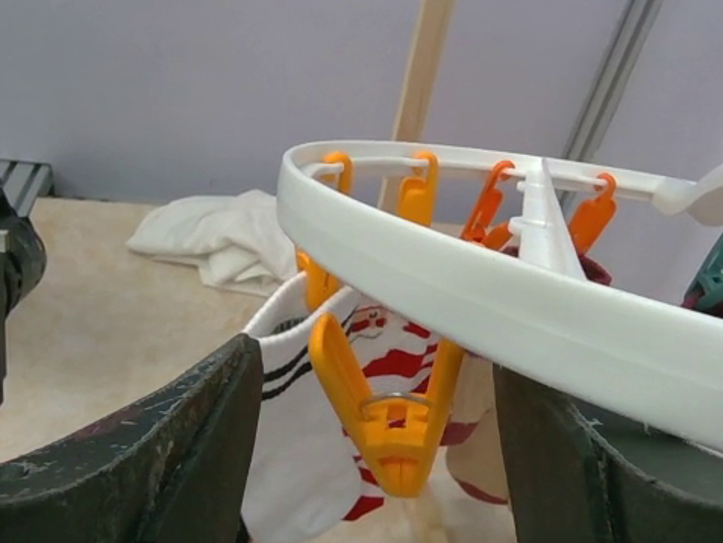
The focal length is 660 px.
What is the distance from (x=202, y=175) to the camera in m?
0.930

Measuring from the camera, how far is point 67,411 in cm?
63.8

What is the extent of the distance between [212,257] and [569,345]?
711 mm

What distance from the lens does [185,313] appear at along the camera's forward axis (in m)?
0.751

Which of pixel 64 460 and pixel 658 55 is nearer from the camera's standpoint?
pixel 64 460

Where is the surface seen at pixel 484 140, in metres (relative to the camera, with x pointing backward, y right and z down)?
(-0.924, 0.176, -0.187)

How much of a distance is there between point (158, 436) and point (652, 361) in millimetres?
68

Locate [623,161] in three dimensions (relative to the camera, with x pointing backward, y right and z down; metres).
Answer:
(-0.855, 0.351, -0.147)

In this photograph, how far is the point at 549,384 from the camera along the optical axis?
0.341ft

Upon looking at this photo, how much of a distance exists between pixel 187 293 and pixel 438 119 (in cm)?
40.7

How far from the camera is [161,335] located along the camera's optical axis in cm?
72.2

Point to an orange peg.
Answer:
[390,426]

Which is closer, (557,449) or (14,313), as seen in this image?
(557,449)

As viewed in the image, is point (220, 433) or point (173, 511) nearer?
point (173, 511)

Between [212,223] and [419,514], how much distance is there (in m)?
0.404

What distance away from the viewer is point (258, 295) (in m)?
0.789

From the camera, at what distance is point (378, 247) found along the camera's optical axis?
0.129 meters

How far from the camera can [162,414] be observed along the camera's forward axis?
0.095 metres
